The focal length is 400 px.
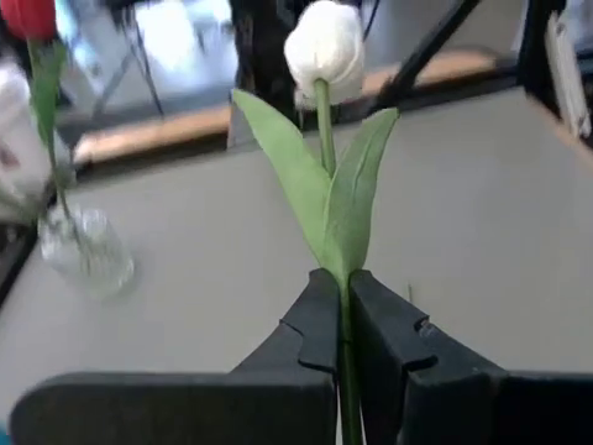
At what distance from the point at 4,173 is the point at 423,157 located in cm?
231.0

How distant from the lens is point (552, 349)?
306 mm

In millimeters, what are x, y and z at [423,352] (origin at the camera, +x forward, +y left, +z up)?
(62, -20, -20)

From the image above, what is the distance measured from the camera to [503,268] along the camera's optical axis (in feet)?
1.20

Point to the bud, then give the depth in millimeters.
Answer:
(323, 45), 144 millimeters

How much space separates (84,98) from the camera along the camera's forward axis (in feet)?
10.22

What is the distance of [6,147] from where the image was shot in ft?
6.56

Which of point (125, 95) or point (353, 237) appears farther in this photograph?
point (125, 95)

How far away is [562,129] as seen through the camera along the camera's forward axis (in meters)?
0.48

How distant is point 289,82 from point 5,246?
0.45m

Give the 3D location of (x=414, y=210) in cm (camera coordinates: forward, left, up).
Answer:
(43.8, -13.0, 1.3)

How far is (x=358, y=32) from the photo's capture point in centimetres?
14.9

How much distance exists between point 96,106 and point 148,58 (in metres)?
0.74

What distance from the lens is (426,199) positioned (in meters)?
0.45

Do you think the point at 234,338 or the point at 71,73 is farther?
the point at 71,73

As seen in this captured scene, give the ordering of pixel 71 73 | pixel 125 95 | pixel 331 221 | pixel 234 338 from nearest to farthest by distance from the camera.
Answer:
1. pixel 331 221
2. pixel 234 338
3. pixel 125 95
4. pixel 71 73

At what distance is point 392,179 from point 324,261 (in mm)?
392

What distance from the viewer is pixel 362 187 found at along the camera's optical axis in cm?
12.4
